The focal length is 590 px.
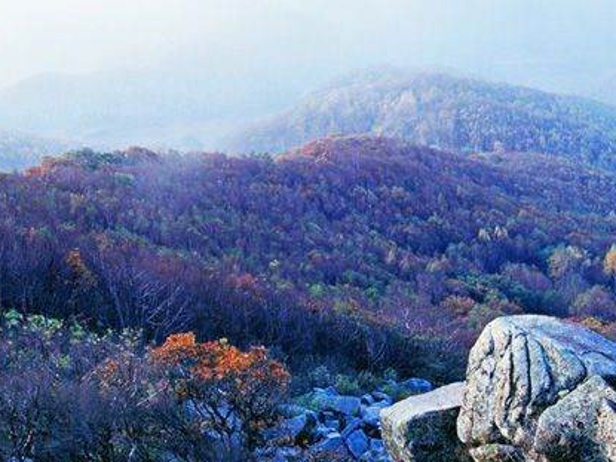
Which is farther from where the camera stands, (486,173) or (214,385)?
(486,173)

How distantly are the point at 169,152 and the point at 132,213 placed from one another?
56.3 feet

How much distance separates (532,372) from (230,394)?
18.0 ft

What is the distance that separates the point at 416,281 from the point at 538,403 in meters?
24.5

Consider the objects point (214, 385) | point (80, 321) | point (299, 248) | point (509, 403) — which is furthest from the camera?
point (299, 248)

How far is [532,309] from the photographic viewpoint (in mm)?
28959

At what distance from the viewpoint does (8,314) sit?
12.3 m

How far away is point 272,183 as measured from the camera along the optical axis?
38.9 meters

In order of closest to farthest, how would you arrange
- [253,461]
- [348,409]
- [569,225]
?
[253,461] < [348,409] < [569,225]

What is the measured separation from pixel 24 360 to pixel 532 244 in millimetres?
35187

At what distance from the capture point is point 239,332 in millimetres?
15994

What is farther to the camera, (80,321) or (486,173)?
(486,173)

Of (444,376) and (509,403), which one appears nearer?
(509,403)

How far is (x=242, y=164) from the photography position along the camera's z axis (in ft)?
134

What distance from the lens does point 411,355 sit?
1696 centimetres

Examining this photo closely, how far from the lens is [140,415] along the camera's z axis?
802cm

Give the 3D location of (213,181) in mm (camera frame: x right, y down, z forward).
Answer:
(-5774, -2954, 36234)

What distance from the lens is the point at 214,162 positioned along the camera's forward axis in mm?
40292

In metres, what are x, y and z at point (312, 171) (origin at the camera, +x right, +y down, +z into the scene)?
(0.33, -4.19, 42.21)

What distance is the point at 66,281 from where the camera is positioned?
1519cm

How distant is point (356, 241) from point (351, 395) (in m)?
20.4

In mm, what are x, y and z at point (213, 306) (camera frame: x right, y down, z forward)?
(-2650, 2126, 16457)

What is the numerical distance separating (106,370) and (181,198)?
23190 mm
